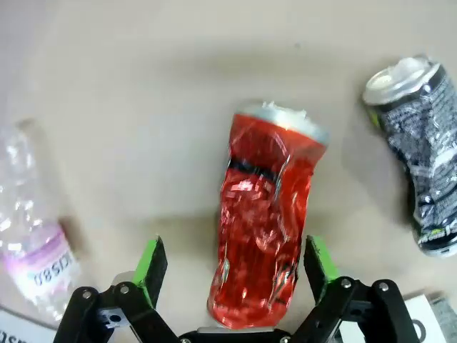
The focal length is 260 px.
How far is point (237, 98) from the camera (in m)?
0.15
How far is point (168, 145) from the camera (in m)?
0.15
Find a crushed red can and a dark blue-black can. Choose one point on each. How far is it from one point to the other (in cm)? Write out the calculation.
Crushed red can: at (265, 218), depth ≈ 12.4 cm
Dark blue-black can: at (420, 172), depth ≈ 12.8 cm
Gap in the image plane ≈ 10.3 cm
Depth gap = 12.8 - 12.4 = 0.4 cm
Straight-line distance = √(gap in the image plane² + depth gap²) = √(10.3² + 0.4²) = 10.3 cm
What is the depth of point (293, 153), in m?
0.11
